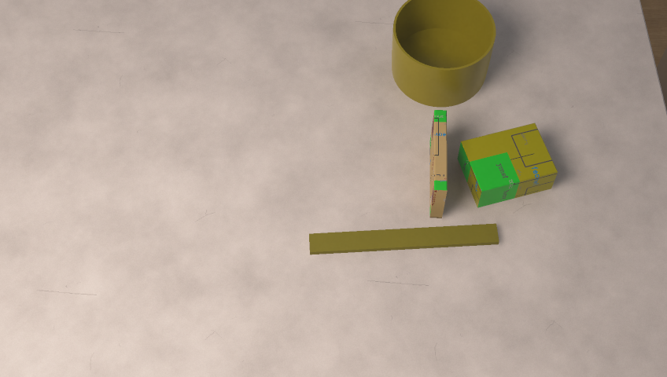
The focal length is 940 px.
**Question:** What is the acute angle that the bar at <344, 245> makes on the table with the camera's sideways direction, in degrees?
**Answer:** 3°

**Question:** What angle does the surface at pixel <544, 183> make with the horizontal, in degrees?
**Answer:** 90°

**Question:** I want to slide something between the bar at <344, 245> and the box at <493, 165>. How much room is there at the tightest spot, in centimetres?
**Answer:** 2.0cm

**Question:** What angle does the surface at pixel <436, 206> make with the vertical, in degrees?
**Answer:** 0°

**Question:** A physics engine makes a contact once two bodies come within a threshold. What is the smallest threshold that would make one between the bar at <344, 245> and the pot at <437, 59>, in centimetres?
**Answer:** 14.1cm

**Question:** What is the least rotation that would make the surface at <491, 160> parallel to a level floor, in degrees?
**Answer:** 0°

